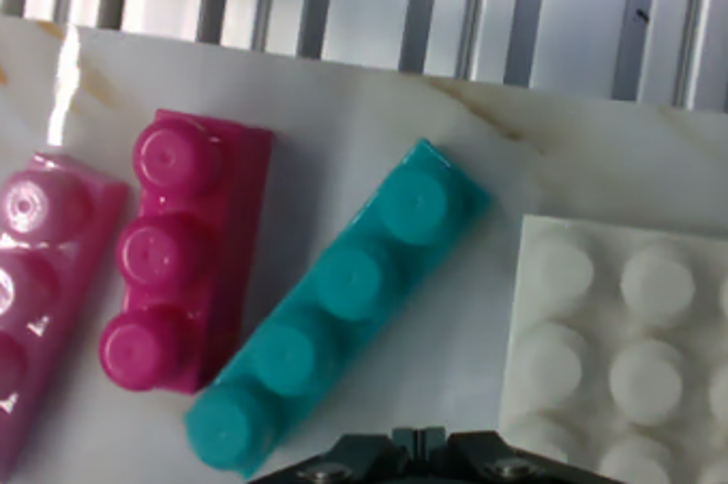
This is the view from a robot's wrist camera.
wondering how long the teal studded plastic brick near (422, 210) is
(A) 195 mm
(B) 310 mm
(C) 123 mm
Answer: (C)
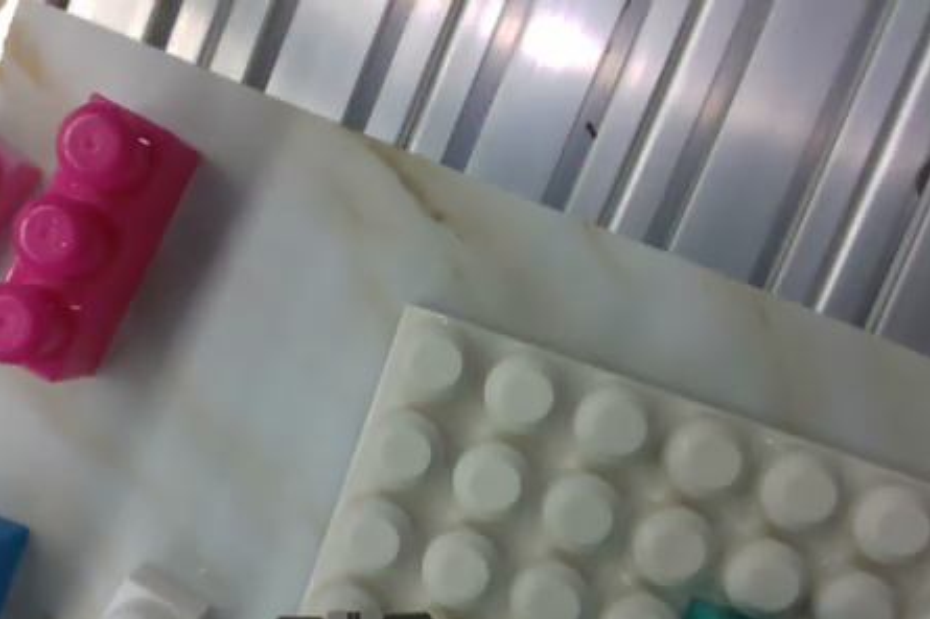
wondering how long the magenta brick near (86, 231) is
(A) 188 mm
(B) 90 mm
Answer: (B)
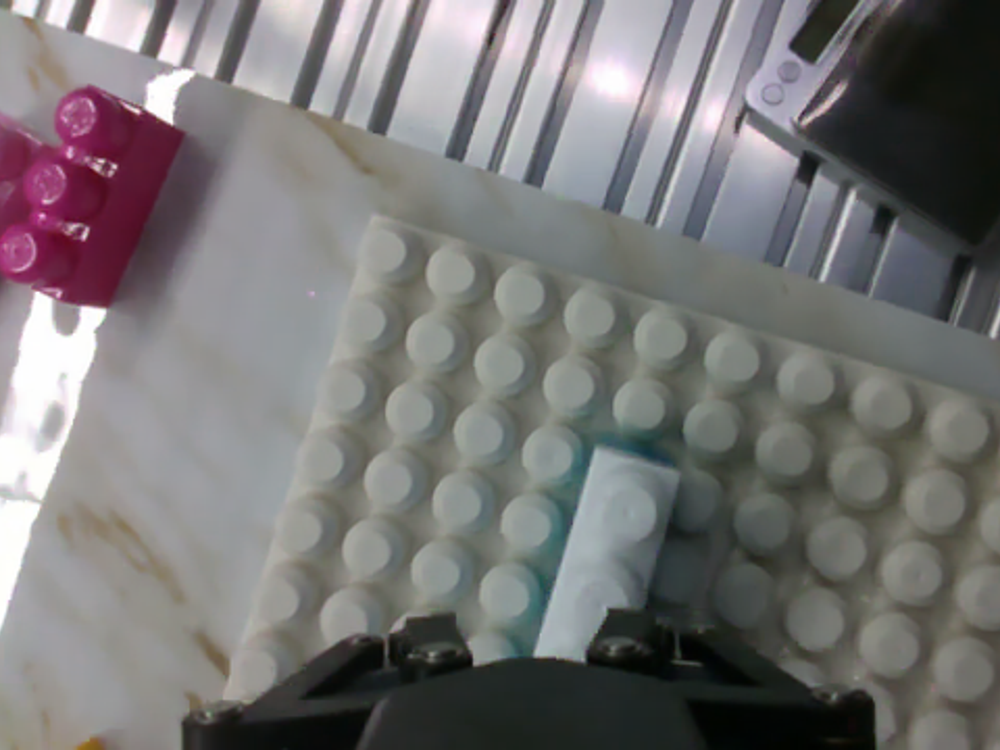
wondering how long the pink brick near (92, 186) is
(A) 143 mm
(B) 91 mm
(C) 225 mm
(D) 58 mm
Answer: (B)
